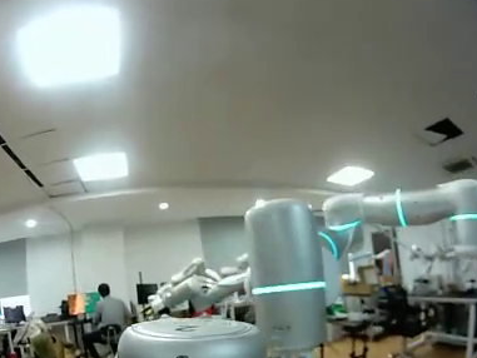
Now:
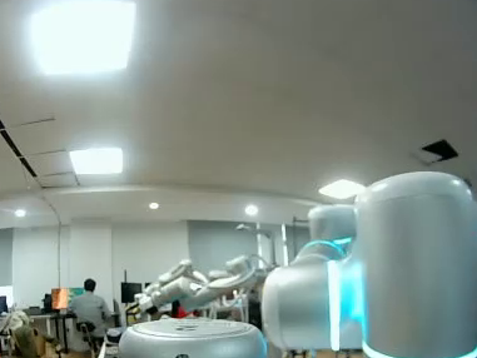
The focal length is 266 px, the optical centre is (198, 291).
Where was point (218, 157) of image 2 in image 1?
[222, 153]
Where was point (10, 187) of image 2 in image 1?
[18, 199]
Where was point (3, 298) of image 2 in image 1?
[20, 307]
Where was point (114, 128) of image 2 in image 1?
[115, 133]
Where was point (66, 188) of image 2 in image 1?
[75, 195]
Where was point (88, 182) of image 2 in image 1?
[95, 187]
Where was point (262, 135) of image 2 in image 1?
[264, 128]
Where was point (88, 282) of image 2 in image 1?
[102, 286]
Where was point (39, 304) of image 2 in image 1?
[56, 311]
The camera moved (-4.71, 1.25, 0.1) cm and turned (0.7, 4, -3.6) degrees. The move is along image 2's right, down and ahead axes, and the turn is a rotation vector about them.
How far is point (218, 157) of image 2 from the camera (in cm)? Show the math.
Same point in image 1: (222, 153)
Lens distortion: too large to triangulate
Estimated depth: about 287.6 cm
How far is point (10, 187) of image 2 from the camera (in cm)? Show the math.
Same point in image 1: (18, 199)
Lens distortion: too large to triangulate
Estimated depth: about 282.7 cm
